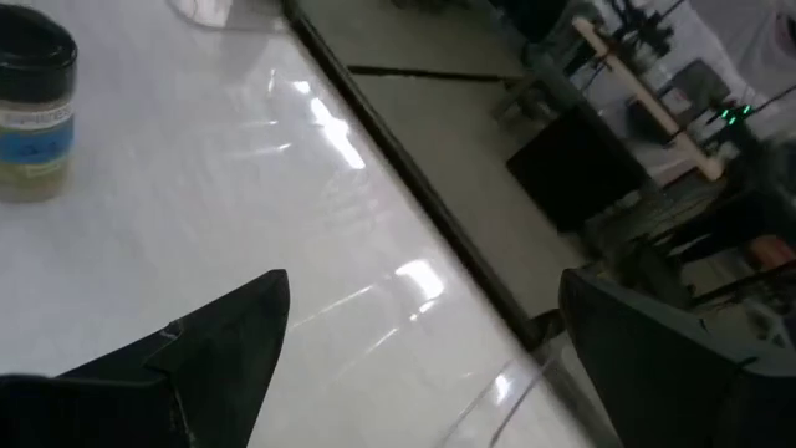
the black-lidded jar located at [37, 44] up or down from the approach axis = up
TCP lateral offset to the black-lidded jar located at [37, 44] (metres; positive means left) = 0.18
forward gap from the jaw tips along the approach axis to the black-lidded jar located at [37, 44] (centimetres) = 11
